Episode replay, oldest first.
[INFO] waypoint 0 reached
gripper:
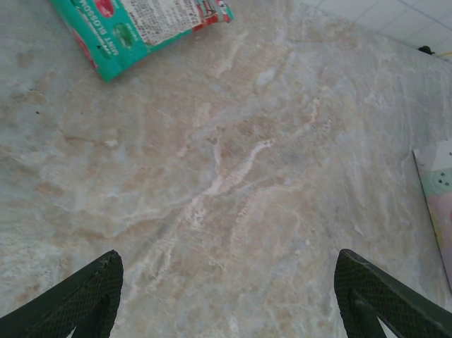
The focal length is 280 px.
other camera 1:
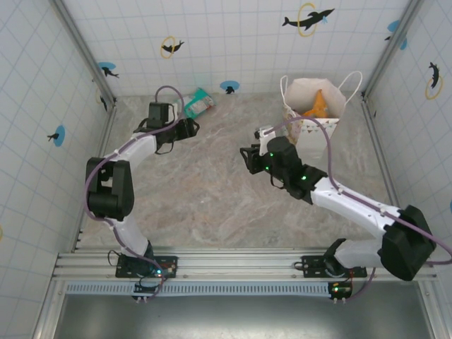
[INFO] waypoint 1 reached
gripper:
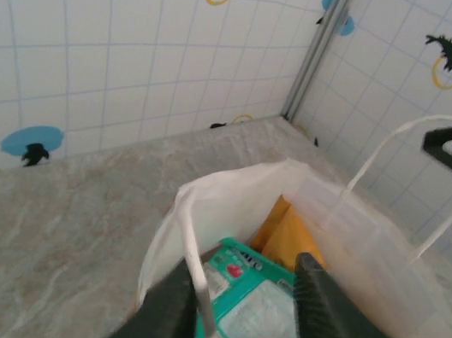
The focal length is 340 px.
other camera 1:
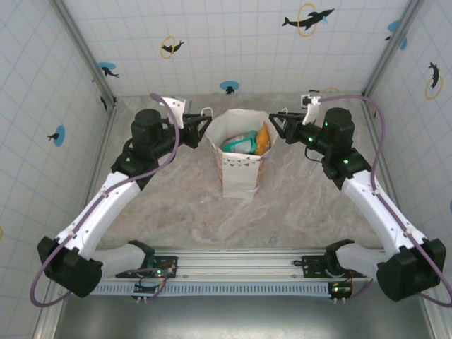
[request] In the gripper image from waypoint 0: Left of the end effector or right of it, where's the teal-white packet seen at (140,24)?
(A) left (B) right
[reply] (A) left
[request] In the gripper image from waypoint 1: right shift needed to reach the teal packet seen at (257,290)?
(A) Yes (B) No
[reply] (A) Yes
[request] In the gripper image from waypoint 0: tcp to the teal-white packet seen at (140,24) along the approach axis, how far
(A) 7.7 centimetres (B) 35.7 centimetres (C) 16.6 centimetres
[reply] (C) 16.6 centimetres
